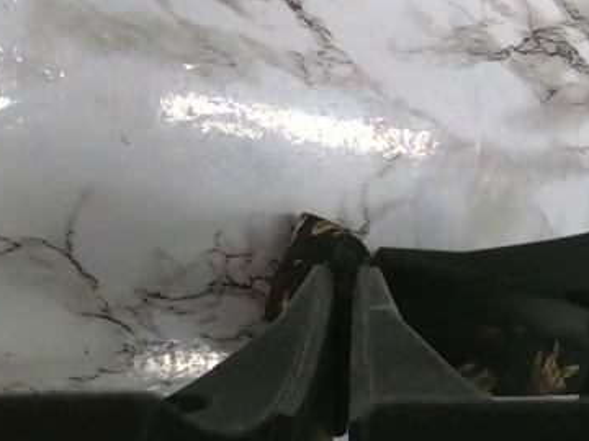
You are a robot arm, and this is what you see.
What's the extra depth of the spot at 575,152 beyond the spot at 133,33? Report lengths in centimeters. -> The spot at 575,152 is 8.5 centimetres farther back.
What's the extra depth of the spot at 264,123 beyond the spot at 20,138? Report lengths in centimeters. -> The spot at 264,123 is 2.9 centimetres farther back.
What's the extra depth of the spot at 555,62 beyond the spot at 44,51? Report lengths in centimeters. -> The spot at 555,62 is 8.4 centimetres farther back.
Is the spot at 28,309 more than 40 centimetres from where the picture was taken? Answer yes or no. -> no
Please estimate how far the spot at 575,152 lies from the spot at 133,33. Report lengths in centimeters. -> Close to 18.8 centimetres.
